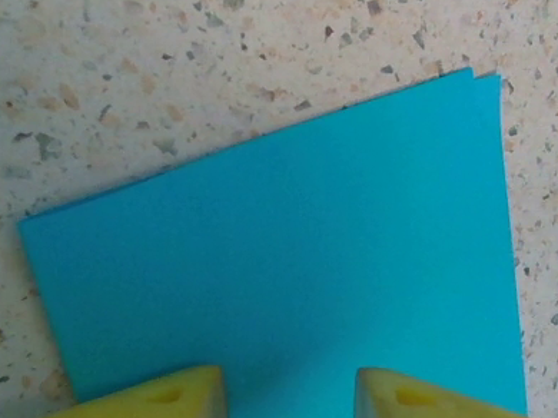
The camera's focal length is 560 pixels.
Question: Self-check: in my camera frame, up or down to aim at the blue paper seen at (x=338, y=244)?
Answer: Up

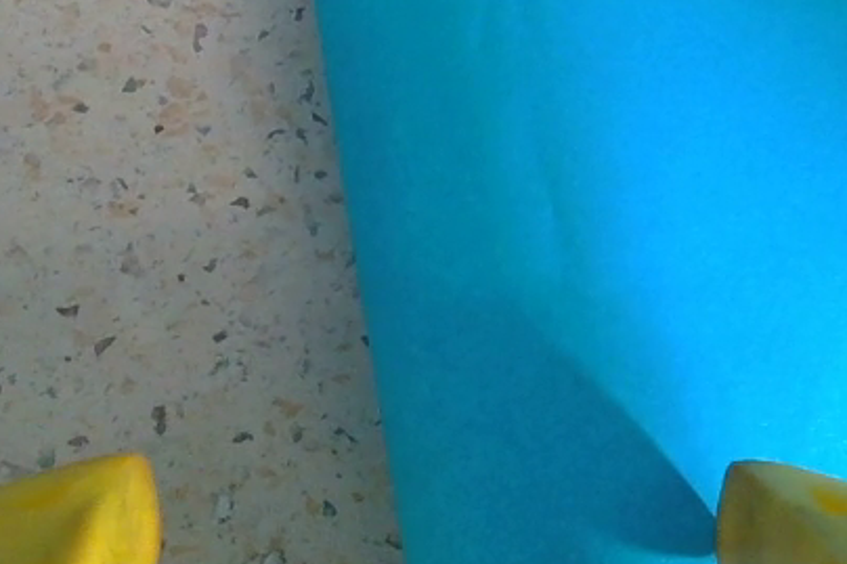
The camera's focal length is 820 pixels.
Question: Self-check: in my camera frame, up or down to aim at the cyan-blue paper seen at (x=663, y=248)?
Answer: Up

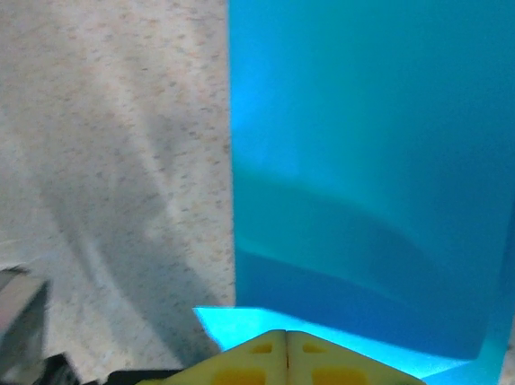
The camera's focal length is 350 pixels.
Question: Self-check: in my camera frame, up or down to aim at the cyan-blue paper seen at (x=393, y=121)?
Answer: Up

